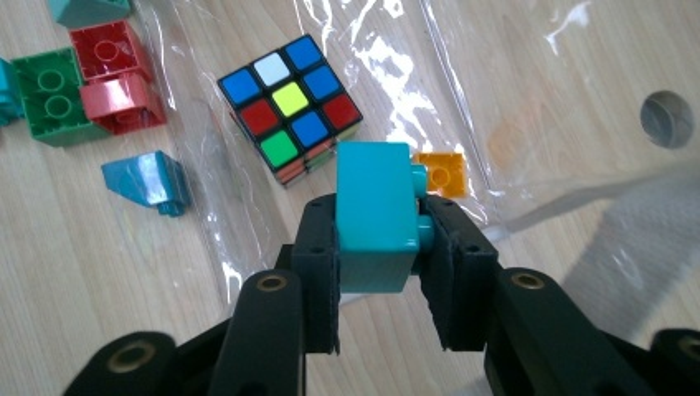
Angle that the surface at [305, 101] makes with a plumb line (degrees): 89
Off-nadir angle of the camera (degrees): 11
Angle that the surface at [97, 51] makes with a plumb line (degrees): 86
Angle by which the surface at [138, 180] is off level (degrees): 2
